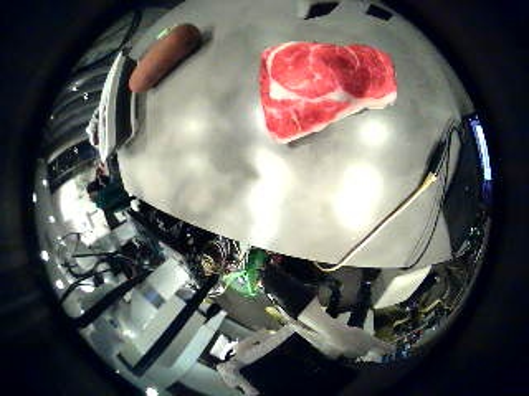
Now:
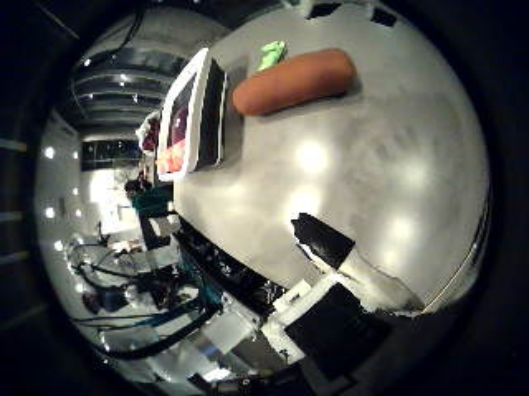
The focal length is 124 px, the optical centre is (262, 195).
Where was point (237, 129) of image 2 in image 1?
[143, 103]
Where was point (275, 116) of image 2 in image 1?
[160, 85]
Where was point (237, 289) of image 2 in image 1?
[170, 238]
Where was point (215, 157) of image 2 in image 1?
[130, 129]
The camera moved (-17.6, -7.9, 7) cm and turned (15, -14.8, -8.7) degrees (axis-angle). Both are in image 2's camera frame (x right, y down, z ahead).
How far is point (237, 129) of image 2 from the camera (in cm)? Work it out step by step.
In image 1: (143, 103)
Lens distortion: too large to triangulate
Estimated depth ≈ 29.1 cm
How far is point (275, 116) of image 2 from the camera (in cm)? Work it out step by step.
In image 1: (160, 85)
Lens distortion: too large to triangulate
Estimated depth ≈ 22.8 cm
